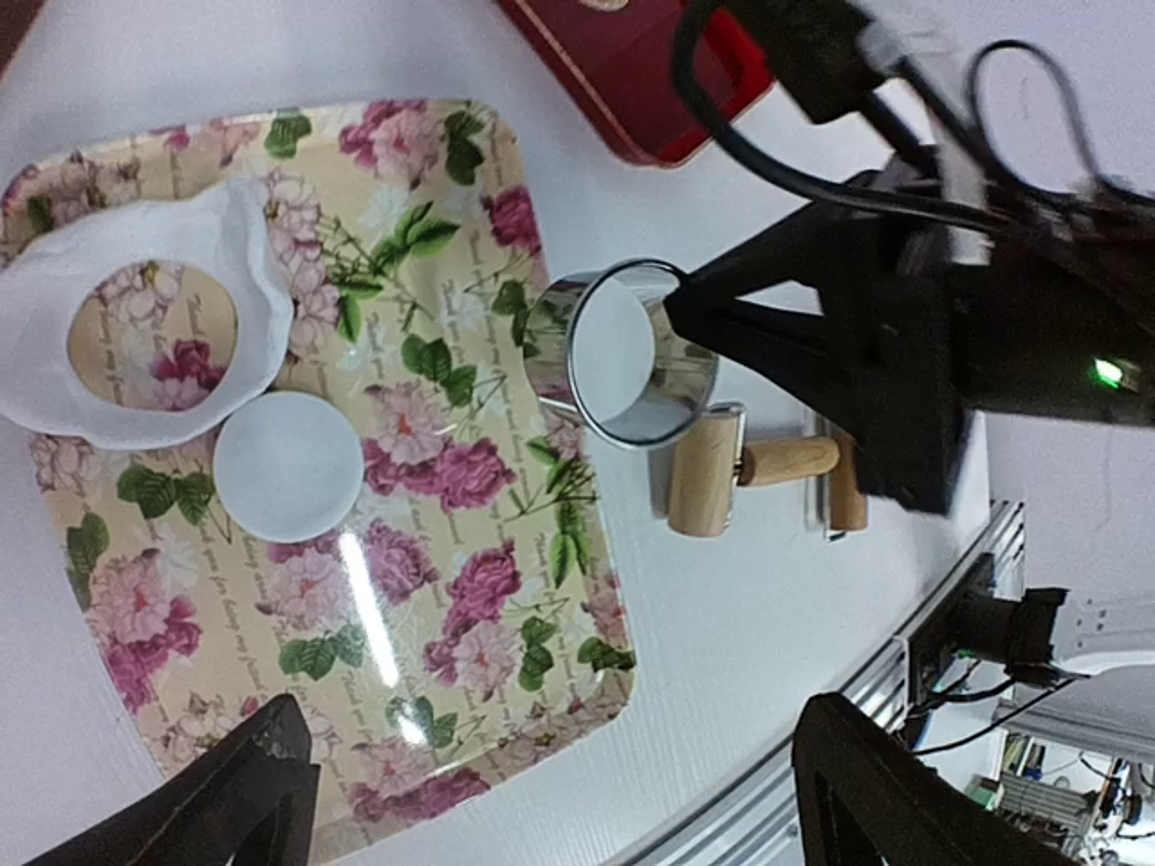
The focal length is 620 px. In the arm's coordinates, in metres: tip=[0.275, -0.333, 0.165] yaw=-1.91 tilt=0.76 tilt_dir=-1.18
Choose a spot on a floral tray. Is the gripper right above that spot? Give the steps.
Floral tray: pixel (488, 596)
Where the gripper would land: (332, 569)
Error right in the picture ≈ 0.067 m
Error up in the picture ≈ -0.018 m
Picture right, in the arm's axes = (cos(yaw), sin(yaw)) = (cos(-1.91), sin(-1.91)) = (-0.333, -0.943)
Picture up, in the arm's axes = (-sin(yaw), cos(yaw)) = (0.943, -0.333)
Move = error right × picture right + error up × picture up = 0.067 × (-0.333, -0.943) + (-0.018) × (0.943, -0.333) = (-0.039, -0.057) m
Goal = tip + move = (0.275, -0.333) + (-0.039, -0.057) = (0.236, -0.390) m
Distance to move = √((-0.039)² + (-0.057)²) = 0.069 m
Lined up (within 0.02 m)? 0.069 ≥ 0.02, so no
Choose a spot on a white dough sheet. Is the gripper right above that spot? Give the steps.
White dough sheet: pixel (154, 253)
Where the gripper would land: (332, 569)
Error right in the picture ≈ -0.072 m
Error up in the picture ≈ 0.117 m
Picture right, in the arm's axes = (cos(yaw), sin(yaw)) = (cos(-1.91), sin(-1.91)) = (-0.333, -0.943)
Picture up, in the arm's axes = (-sin(yaw), cos(yaw)) = (0.943, -0.333)
Move = error right × picture right + error up × picture up = -0.072 × (-0.333, -0.943) + 0.117 × (0.943, -0.333) = (0.134, 0.029) m
Goal = tip + move = (0.275, -0.333) + (0.134, 0.029) = (0.409, -0.304) m
Distance to move = √(0.134² + 0.029²) = 0.137 m
Lined up (within 0.02 m)? 0.137 ≥ 0.02, so no
